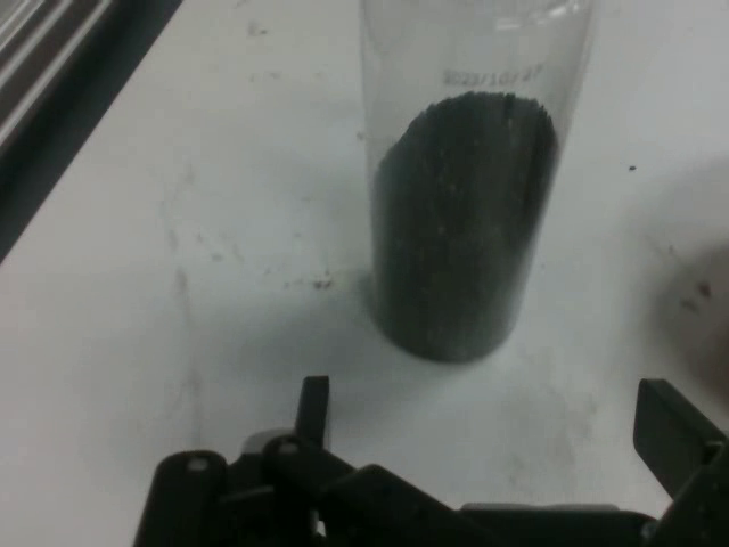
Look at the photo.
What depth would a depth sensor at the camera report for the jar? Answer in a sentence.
The distance from the camera to the jar is 227 millimetres.
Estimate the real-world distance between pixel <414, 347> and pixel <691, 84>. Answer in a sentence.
The real-world distance between pixel <414, 347> and pixel <691, 84> is approximately 231 millimetres.
